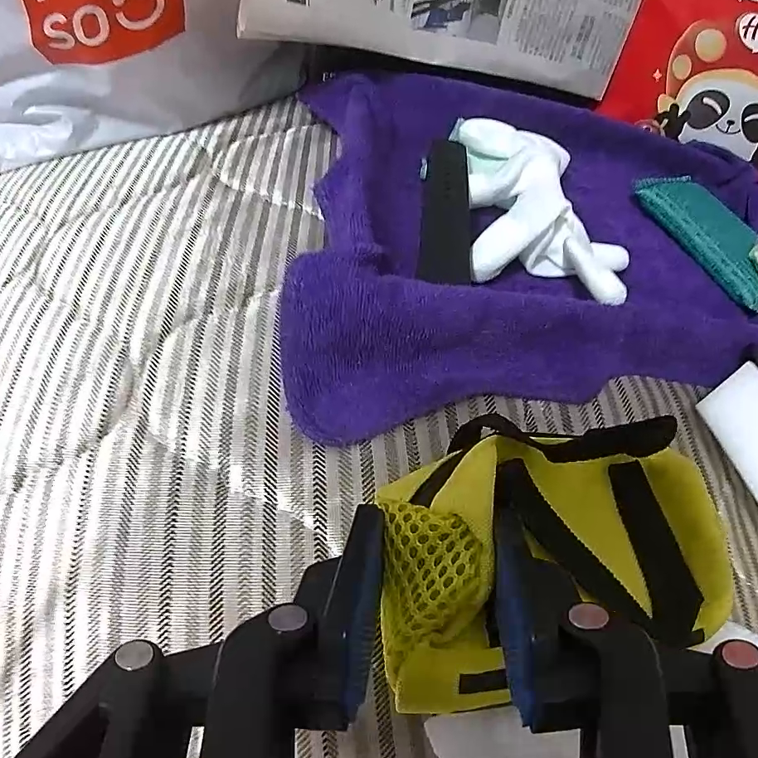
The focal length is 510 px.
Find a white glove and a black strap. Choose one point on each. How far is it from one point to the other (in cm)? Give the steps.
White glove: at (542, 221), depth ≈ 21.9 cm
Black strap: at (443, 212), depth ≈ 21.8 cm
Offset across the image ≈ 4.5 cm
Depth offset = 21.9 - 21.8 = 0.1 cm
Distance = sqrt(offset across the image^2 + depth offset^2) = sqrt(4.5^2 + 0.1^2) = 4.5 cm
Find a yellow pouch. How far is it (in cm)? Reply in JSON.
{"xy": [576, 543], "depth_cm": 11.7}
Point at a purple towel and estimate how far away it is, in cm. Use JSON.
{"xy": [525, 321], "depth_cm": 17.5}
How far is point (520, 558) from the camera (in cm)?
9.4
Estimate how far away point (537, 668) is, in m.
0.070
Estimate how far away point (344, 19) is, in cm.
22.2
